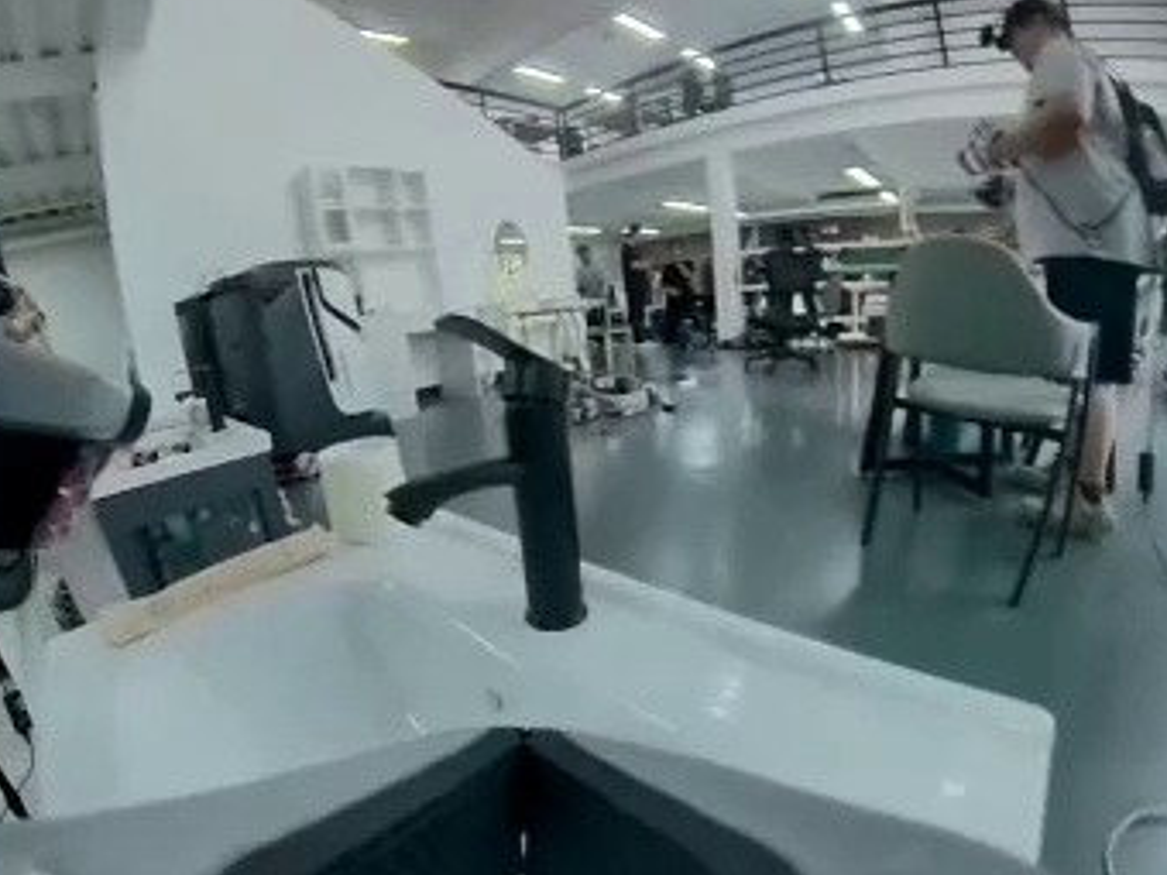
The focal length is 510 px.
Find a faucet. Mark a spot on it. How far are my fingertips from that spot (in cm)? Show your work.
Where the fingertips would meet: at (501, 713), depth ≈ 10.7 cm
Faucet: at (537, 389), depth ≈ 29.8 cm
Ahead = object depth − fingertip depth = 29.8 − 10.7 = 19.1 cm
Right of the fingertips ≈ 0.9 cm
Down from the fingertips ≈ -10.1 cm
Distance = √(ahead² + right² + down²) = √(19.1² + 0.9² + (-10.1)²) = 21.6 cm
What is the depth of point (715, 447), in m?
2.254
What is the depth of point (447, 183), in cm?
408.6
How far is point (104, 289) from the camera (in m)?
3.782
